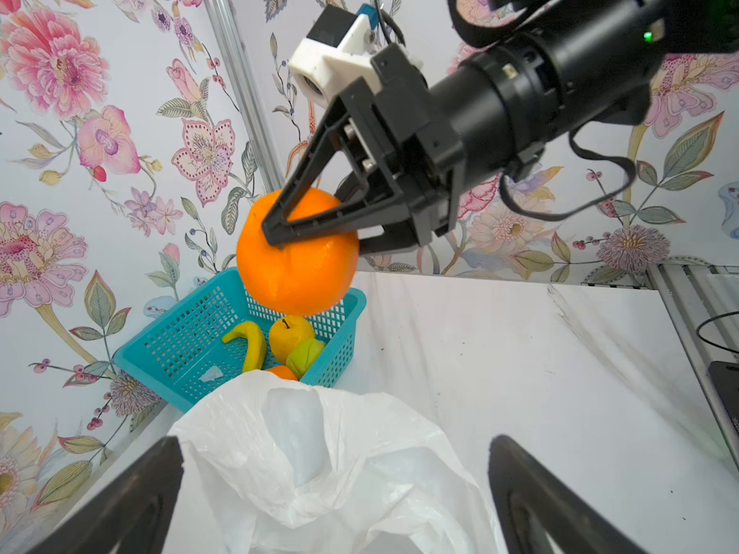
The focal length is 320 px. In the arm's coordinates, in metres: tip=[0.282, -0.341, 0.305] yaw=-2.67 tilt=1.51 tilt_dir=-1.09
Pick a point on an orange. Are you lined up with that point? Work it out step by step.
Orange: at (296, 265)
Where the gripper would land if lowered vertically: below the image
Offset right in the image ≈ -0.019 m
Offset up in the image ≈ 0.108 m
Image right, in the arm's axes = (cos(yaw), sin(yaw)) = (cos(-2.67), sin(-2.67)) = (-0.891, -0.454)
Image up, in the arm's axes = (-sin(yaw), cos(yaw)) = (0.454, -0.891)
Move = offset right · image right + offset up · image up = -0.019 · (-0.891, -0.454) + 0.108 · (0.454, -0.891) = (0.066, -0.088) m
Target = tip + move = (0.282, -0.341) + (0.066, -0.088) = (0.348, -0.429) m
Length of the move = √(0.066² + (-0.088)²) = 0.110 m
Lined up (within 0.02 m)? 0.110 ≥ 0.02, so no
